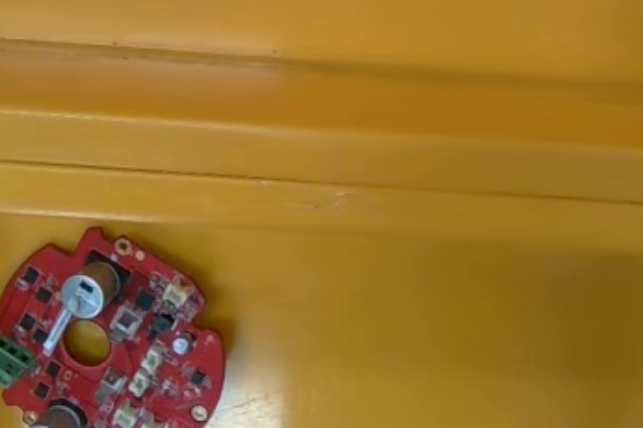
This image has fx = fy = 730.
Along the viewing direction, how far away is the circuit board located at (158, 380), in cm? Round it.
About 27 cm
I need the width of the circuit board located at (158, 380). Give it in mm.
About 89 mm
